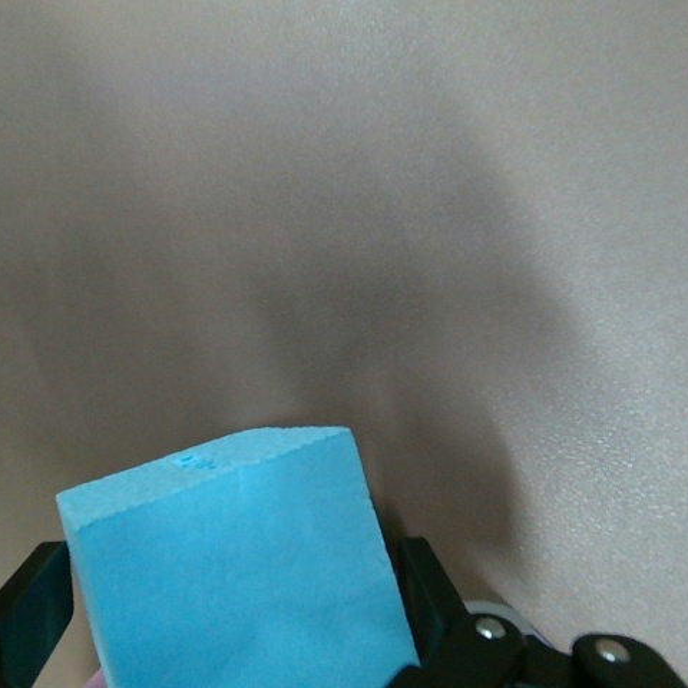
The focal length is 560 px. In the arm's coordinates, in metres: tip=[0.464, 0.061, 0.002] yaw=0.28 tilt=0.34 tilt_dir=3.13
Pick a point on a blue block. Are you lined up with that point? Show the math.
Blue block: pixel (235, 575)
Going straight down, the gripper lands at: (236, 548)
Offset right in the image ≈ 0.019 m
Offset up in the image ≈ 0.013 m, after correcting for the viewing angle (in raw pixels, the point is below the landing spot)
Image right, in the arm's axes = (cos(yaw), sin(yaw)) = (cos(0.28), sin(0.28)) = (0.961, 0.276)
Image up, in the arm's axes = (-sin(yaw), cos(yaw)) = (-0.276, 0.961)
Move = offset right × image right + offset up × image up = 0.019 × (0.961, 0.276) + 0.013 × (-0.276, 0.961) = (0.015, 0.018) m
New position = tip + move = (0.464, 0.061) + (0.015, 0.018) = (0.479, 0.079) m
Length of the move = √(0.015² + 0.018²) = 0.023 m
Lined up (within 0.02 m)? 0.023 ≥ 0.02, so no
